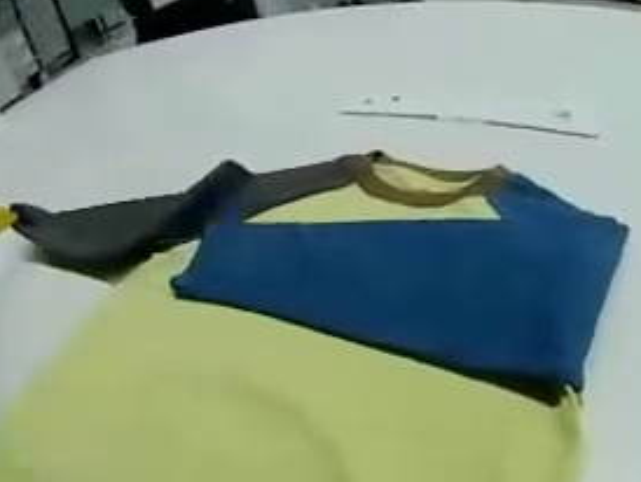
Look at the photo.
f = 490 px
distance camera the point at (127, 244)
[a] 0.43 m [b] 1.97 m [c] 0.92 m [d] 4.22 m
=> [a] 0.43 m
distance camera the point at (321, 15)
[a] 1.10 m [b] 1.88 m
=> [a] 1.10 m
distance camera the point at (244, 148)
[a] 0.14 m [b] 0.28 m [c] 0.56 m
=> [c] 0.56 m
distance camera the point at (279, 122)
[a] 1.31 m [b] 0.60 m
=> [b] 0.60 m
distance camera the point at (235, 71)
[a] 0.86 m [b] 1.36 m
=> [a] 0.86 m
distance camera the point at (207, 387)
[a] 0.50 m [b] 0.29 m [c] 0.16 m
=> [b] 0.29 m
